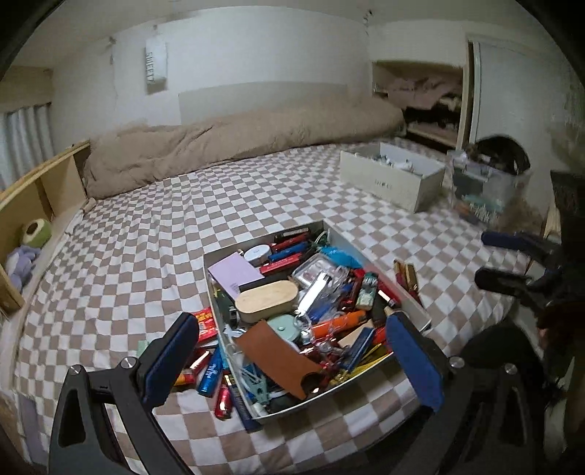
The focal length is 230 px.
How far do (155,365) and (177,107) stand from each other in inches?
54.95

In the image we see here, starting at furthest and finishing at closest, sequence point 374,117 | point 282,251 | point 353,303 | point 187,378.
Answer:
1. point 374,117
2. point 282,251
3. point 353,303
4. point 187,378

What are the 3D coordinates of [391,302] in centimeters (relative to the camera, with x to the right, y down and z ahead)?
(15.9, 8.1, 32.2)

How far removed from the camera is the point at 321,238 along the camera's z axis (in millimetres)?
454

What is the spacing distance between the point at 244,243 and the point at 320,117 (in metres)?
0.988

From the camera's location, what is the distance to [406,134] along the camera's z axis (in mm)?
1304

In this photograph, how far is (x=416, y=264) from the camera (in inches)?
16.75

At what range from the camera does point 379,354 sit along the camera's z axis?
24.4 centimetres

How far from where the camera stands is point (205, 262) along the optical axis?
0.404 metres

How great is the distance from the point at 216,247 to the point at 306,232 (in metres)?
0.213

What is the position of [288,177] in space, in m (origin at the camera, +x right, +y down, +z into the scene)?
(-0.006, -0.273, 0.811)

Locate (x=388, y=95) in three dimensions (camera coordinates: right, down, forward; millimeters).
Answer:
(724, -1139, 1245)

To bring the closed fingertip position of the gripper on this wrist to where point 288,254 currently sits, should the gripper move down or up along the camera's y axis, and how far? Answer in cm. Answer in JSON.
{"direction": "up", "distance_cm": 2.8}

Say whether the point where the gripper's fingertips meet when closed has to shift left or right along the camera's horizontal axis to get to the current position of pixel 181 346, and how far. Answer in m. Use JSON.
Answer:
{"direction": "left", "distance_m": 0.049}

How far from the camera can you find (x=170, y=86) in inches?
34.77

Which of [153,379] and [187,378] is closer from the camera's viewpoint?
[153,379]

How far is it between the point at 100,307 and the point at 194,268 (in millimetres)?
242

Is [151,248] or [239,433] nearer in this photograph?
[239,433]

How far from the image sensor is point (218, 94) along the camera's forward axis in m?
1.035

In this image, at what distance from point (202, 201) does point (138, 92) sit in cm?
93.4

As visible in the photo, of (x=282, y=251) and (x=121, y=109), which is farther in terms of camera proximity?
(x=121, y=109)

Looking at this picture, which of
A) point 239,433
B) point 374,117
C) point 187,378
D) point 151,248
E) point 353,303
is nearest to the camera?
point 239,433

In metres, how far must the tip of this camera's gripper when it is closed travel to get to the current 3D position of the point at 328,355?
0.166

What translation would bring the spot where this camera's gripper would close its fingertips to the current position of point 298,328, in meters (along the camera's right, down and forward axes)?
(0.011, 0.069, 0.157)

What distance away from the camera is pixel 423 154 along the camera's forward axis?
40.89 inches

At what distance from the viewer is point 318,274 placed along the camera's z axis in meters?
0.347

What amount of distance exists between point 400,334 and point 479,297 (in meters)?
0.404
